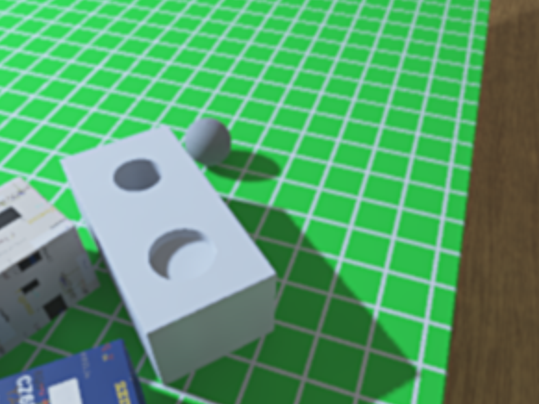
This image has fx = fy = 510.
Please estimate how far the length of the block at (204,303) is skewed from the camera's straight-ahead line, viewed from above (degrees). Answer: 32°
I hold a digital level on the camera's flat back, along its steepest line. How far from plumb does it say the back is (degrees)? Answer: 45°
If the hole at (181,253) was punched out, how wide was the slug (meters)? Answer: 0.039 metres
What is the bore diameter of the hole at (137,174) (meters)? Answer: 0.033 metres
